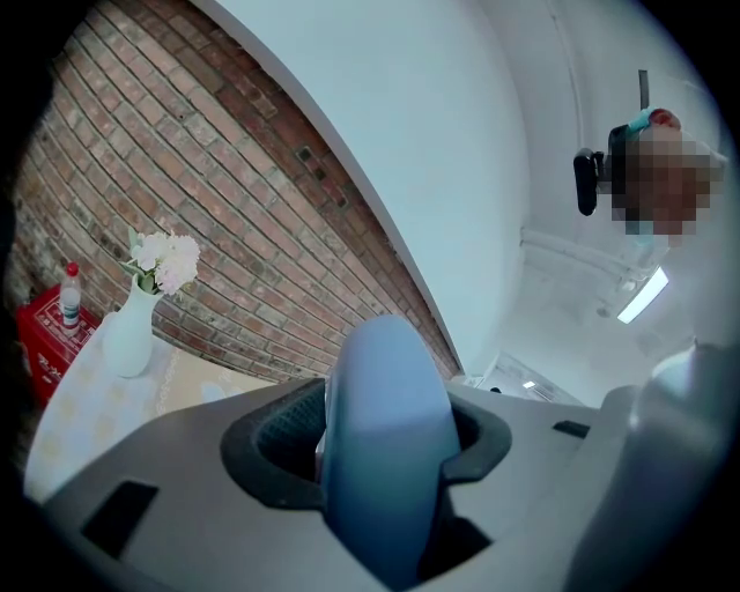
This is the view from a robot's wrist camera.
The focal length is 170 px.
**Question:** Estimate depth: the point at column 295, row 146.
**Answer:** Close to 16.6 inches.

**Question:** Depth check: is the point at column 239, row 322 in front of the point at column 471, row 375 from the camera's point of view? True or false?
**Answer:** True.

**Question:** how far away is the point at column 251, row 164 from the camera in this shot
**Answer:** 15.0 inches, roughly.

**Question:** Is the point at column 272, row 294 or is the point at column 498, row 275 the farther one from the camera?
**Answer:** It would be the point at column 498, row 275.

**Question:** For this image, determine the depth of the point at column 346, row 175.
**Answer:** I'd estimate 21.5 inches.

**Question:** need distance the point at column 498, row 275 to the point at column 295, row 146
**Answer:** Best guess: 77.5 inches.

